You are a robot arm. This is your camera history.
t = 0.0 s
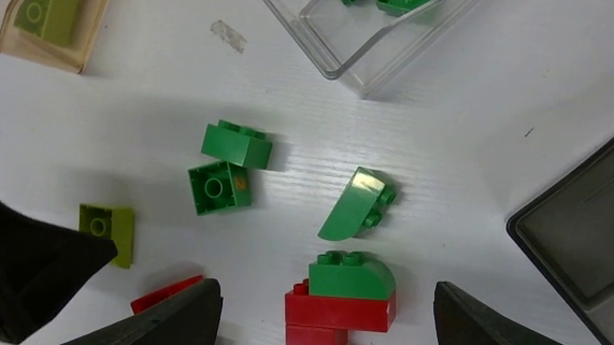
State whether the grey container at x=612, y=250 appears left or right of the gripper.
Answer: right
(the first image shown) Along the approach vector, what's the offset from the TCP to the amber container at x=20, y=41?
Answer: 7.6 inches
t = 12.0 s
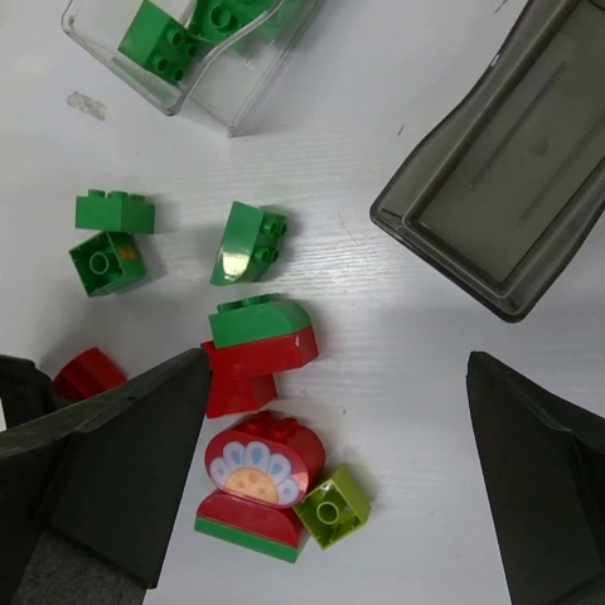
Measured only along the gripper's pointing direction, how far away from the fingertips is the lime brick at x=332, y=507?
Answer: 0.4 inches
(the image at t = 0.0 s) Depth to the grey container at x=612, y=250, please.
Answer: 9.2 inches
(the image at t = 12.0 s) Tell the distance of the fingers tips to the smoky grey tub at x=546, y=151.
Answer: 7.0 inches
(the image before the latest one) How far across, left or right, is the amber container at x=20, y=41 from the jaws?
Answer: 8.1 inches to the left
